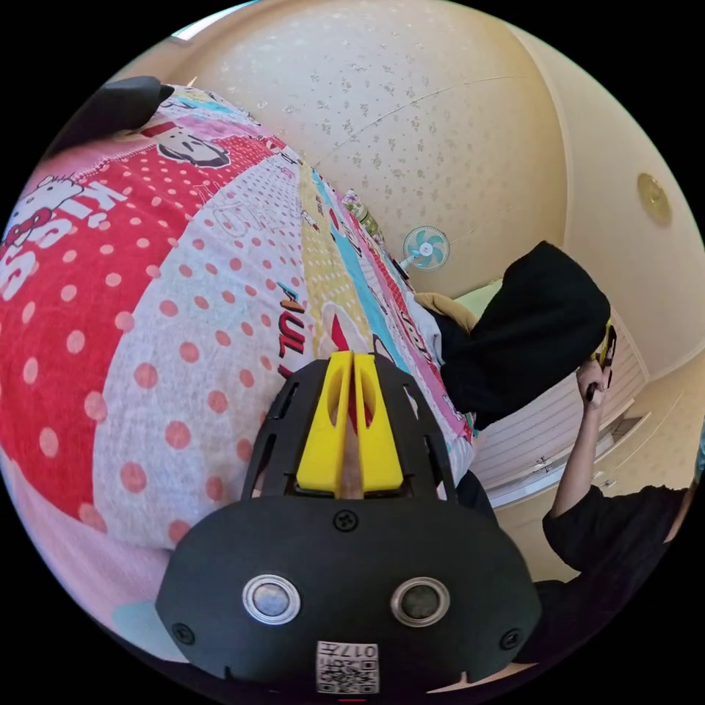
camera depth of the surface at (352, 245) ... 60.7 cm
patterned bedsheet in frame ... True
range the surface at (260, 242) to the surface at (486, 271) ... 305.5 cm
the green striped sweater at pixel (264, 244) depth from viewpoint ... No green striped sweater in this image
